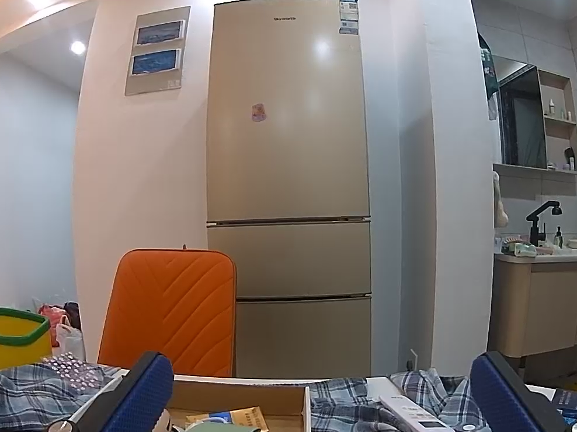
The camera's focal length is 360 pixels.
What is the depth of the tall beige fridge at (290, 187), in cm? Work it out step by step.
Real size ≈ 51.2 cm
Edges: (207, 189), (367, 186)
Size in the image = √((367 - 207)² + (189 - 186)²) = 160 px
Depth = focal length · real size / size in the image = 360 · 51.2 / 160 = 115.2 cm
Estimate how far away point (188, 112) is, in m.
1.56
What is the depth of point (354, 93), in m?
1.10
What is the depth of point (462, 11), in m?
1.16
